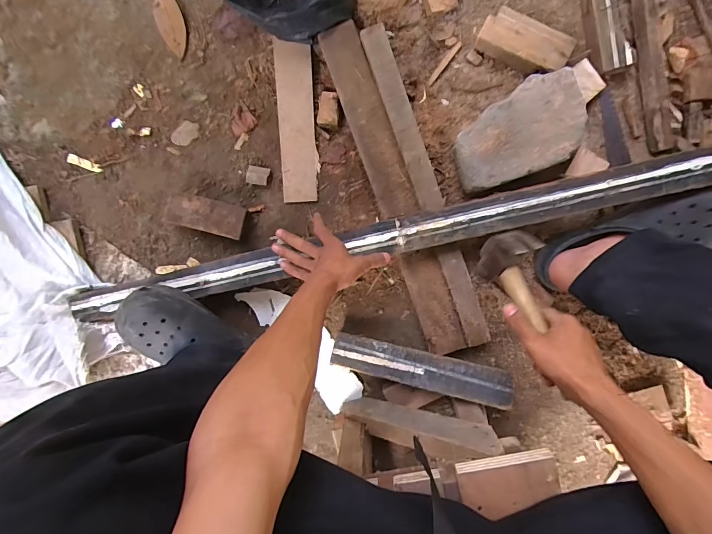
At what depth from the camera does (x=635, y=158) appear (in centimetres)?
60.9

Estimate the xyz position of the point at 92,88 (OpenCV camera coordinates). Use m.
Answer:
(-0.449, -0.305, 0.628)

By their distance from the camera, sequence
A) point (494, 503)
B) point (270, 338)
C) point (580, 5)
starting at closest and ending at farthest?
point (270, 338), point (494, 503), point (580, 5)

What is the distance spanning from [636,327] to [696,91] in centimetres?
41.3

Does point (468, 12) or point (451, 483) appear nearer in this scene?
point (451, 483)

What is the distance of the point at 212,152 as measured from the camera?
0.638 metres

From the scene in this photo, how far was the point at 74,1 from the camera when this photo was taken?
0.617 metres

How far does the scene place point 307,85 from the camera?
61.5 cm

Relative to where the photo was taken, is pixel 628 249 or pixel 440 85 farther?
pixel 440 85

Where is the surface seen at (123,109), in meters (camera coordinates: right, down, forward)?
(-0.399, -0.271, 0.634)

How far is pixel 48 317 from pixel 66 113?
357 mm

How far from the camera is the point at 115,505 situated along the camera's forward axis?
0.217 meters

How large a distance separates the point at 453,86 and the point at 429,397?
54.1 centimetres

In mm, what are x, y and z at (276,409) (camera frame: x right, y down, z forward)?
(-63, 113, 292)

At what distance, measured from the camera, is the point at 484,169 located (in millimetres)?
565

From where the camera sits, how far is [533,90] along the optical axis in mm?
550

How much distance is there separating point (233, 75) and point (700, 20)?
75.9 centimetres

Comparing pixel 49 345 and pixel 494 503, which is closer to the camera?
pixel 494 503

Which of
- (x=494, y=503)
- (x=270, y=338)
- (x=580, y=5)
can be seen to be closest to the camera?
(x=270, y=338)

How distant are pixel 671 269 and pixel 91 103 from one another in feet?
2.995

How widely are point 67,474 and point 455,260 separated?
20.76 inches

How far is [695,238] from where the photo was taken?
544 millimetres

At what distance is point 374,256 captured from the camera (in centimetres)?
54.1
